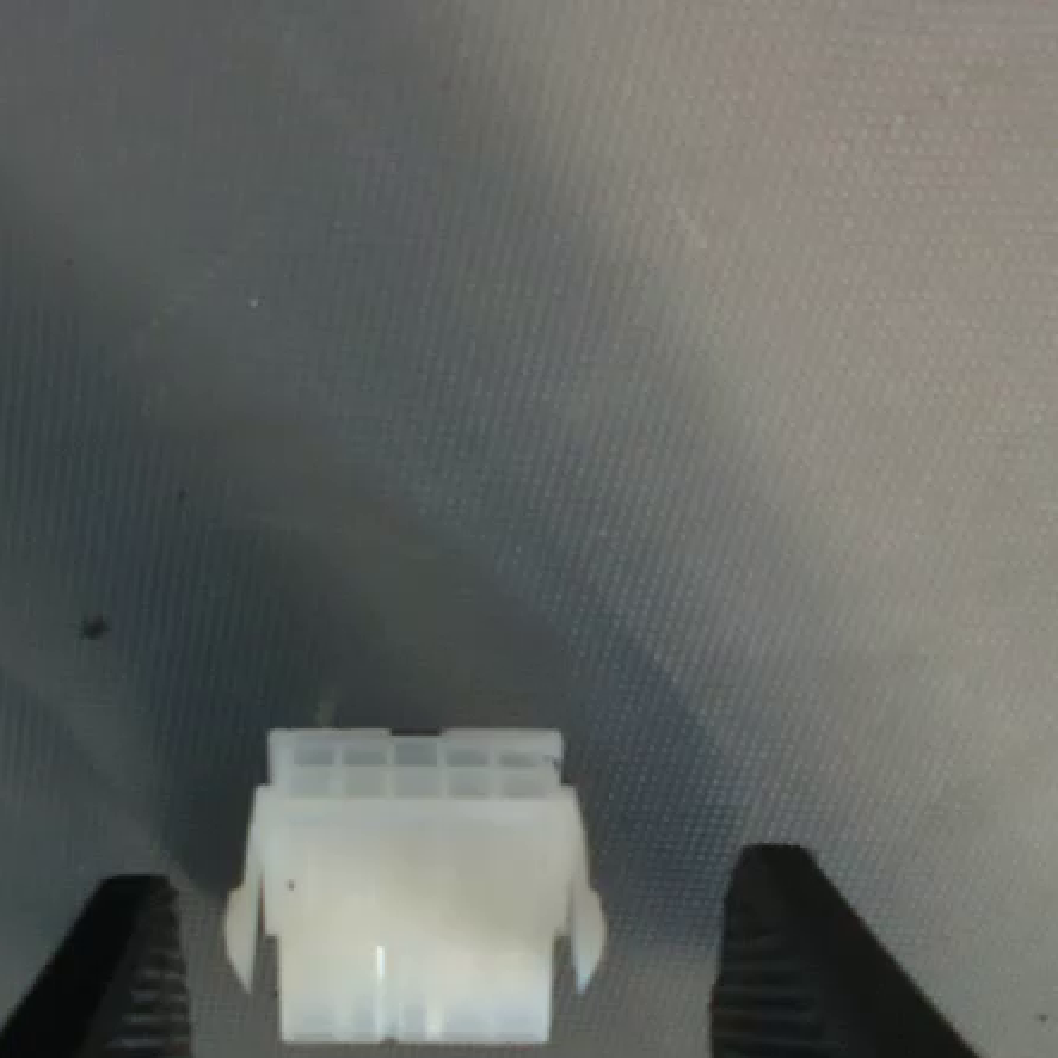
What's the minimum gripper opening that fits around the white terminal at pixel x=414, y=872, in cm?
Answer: 2.7 centimetres
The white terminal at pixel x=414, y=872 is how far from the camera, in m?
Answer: 0.109 metres
